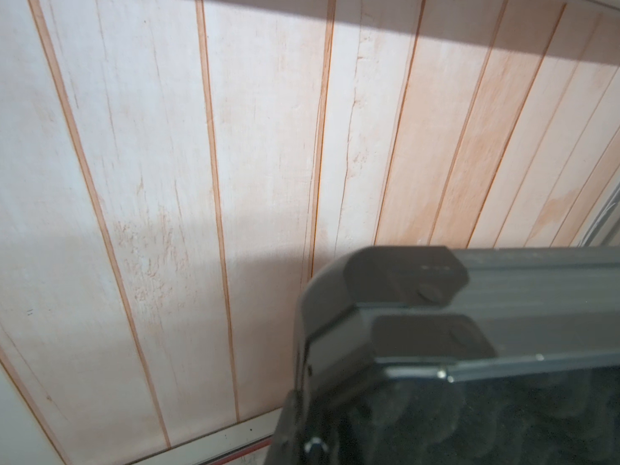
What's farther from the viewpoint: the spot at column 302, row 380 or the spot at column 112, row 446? the spot at column 112, row 446
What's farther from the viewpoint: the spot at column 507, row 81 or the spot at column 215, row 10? the spot at column 507, row 81
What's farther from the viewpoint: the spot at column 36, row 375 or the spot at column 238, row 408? the spot at column 238, row 408
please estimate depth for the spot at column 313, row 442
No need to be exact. 7 cm
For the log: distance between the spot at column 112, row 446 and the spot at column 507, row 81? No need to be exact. 46 cm
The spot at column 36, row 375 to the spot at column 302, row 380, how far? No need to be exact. 22 cm
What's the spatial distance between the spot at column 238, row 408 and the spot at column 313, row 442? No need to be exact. 27 cm
